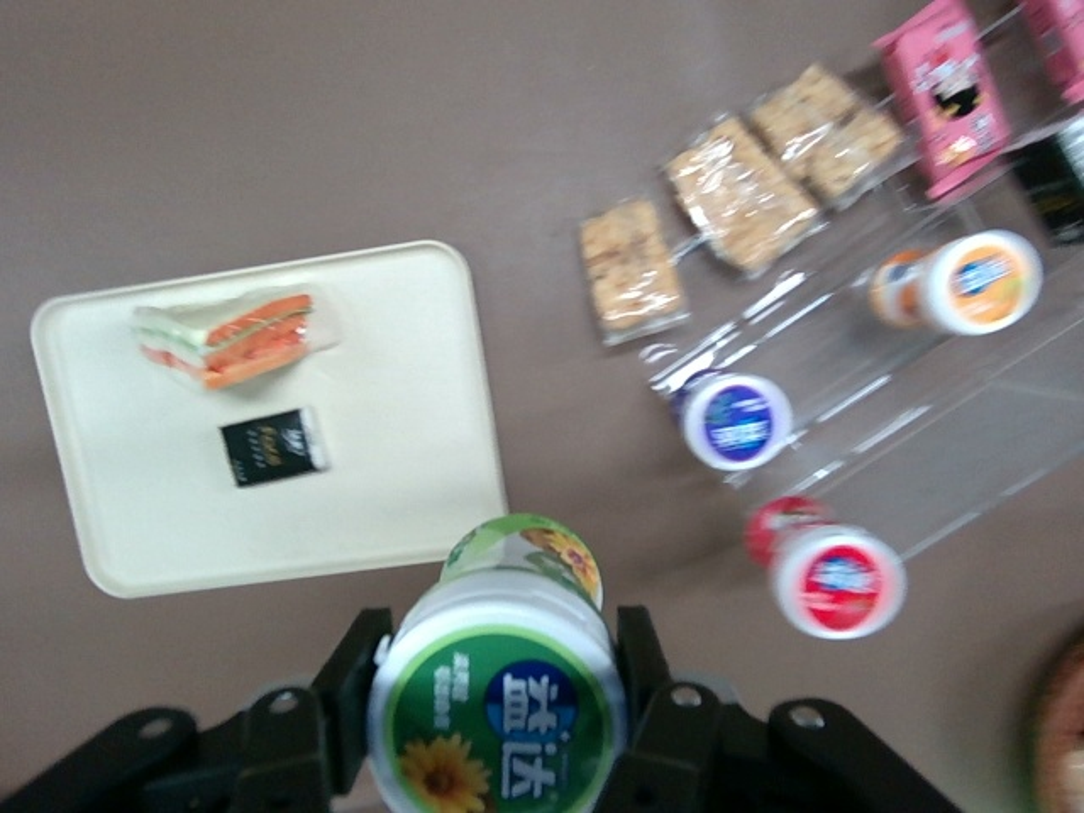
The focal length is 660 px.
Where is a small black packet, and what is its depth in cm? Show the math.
Position in the image: (271, 447)
Edge pixels: (228, 459), (316, 438)
Apparent size = √((316 − 228)² + (459 − 438)²) = 90 px
Physical size ≈ 7.5 cm
Distance from the camera = focal length × physical size ÷ apparent size = 660 × 7.5 ÷ 90 = 55.0 cm
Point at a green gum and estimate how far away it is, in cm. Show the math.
Position in the image: (497, 696)
Edge pixels: (375, 663), (615, 663)
Apparent size = 615 − 375 = 240 px
Physical size ≈ 4.8 cm
Distance from the camera = focal length × physical size ÷ apparent size = 660 × 4.8 ÷ 240 = 13.2 cm
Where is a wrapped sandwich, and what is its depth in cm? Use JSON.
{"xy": [229, 334], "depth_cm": 47.0}
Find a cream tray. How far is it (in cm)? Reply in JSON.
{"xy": [102, 510], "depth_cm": 57.7}
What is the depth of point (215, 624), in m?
0.586
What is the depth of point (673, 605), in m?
0.564
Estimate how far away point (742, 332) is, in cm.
53.1
